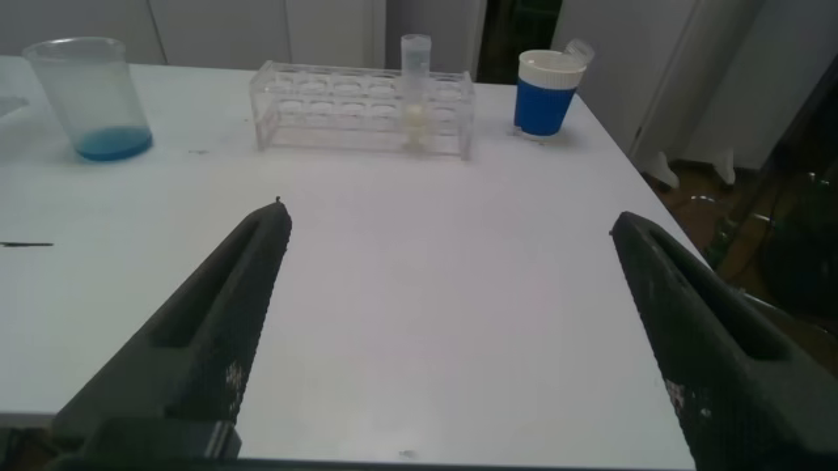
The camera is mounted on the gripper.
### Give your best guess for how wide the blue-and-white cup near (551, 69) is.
64 millimetres

